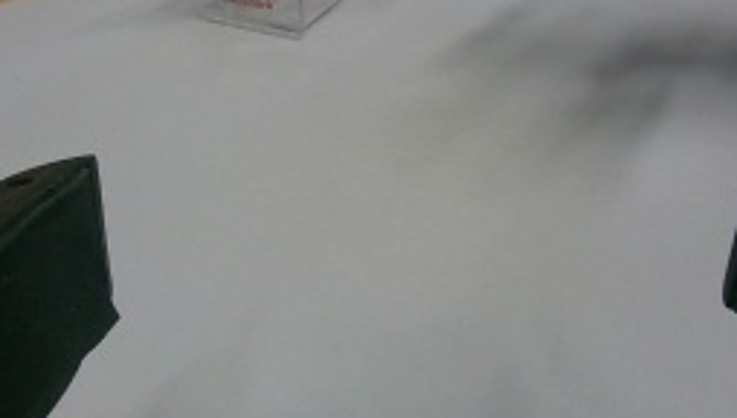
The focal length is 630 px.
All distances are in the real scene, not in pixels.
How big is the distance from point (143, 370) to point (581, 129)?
0.761ft

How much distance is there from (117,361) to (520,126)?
21.5cm

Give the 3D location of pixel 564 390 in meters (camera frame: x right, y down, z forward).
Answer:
(0.060, 0.055, 0.199)

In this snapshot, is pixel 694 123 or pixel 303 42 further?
pixel 303 42

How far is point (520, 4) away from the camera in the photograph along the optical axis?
449 millimetres

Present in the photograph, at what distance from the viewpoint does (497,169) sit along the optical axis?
0.289 m

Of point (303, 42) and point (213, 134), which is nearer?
point (213, 134)

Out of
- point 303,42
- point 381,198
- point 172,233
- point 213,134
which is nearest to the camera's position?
point 172,233

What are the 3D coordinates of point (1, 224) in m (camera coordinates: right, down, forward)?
(-0.041, 0.002, 0.069)

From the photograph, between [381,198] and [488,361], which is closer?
[488,361]

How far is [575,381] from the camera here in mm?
202

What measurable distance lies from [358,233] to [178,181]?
0.087 m

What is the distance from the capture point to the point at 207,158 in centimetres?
29.2

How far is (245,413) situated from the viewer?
19.2cm

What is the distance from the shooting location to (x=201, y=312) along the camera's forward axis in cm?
22.1

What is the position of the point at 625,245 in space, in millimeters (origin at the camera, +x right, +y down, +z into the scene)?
(101, 14, 251)

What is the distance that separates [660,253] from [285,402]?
152 mm

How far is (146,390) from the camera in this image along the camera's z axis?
19.7cm

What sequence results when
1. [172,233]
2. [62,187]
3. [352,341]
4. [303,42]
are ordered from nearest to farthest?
[62,187], [352,341], [172,233], [303,42]

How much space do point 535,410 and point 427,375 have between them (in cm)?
3.3

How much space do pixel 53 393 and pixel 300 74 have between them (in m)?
0.298

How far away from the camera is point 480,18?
42.5cm

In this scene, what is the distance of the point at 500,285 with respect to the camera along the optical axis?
23.3cm
